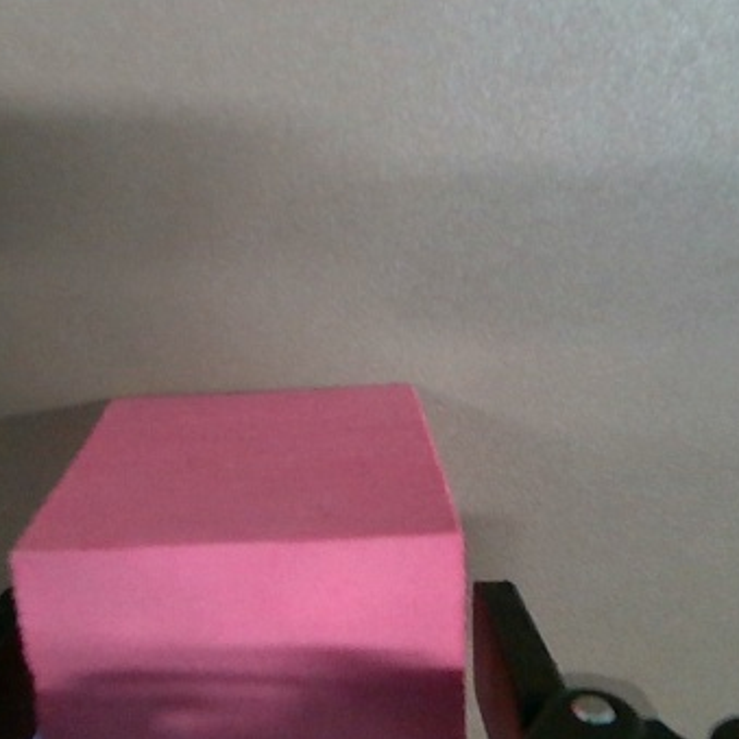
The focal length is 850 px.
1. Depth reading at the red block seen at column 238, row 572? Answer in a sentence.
The camera is separated from the red block seen at column 238, row 572 by 0.111 m.
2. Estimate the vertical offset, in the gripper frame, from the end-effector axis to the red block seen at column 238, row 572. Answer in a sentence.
According to the wrist camera, the red block seen at column 238, row 572 sits relative to the claw's center line at 0.030 m up.
